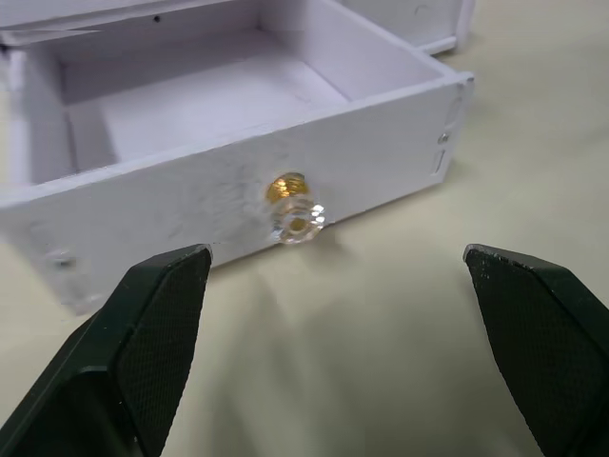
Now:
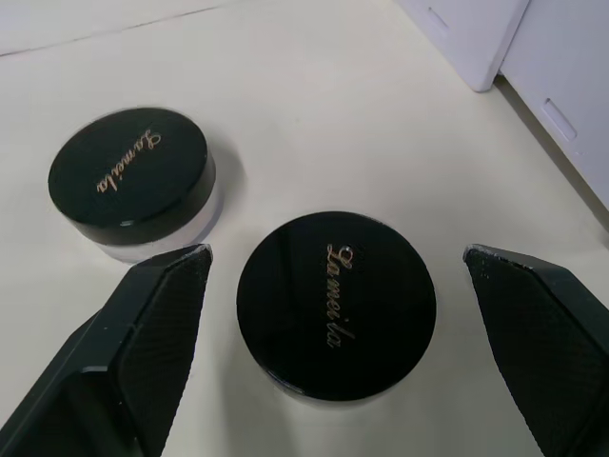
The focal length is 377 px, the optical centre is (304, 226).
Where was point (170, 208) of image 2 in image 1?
out of view
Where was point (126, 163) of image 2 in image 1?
out of view
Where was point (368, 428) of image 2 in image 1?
out of view
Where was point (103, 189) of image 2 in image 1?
out of view
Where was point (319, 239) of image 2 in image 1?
moved
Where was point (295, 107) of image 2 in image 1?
out of view
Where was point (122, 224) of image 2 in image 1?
out of view
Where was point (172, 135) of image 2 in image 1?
out of view
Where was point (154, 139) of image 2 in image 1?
out of view
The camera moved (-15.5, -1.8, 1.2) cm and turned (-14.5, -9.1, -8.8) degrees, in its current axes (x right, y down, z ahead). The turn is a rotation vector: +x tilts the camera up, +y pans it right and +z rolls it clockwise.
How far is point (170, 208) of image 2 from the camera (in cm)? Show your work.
Same point in image 1: out of view, so can't triangulate
Depth by eye ~ 11.4 cm
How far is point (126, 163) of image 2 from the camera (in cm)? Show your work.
Same point in image 1: out of view, so can't triangulate
Depth by eye ~ 12.1 cm
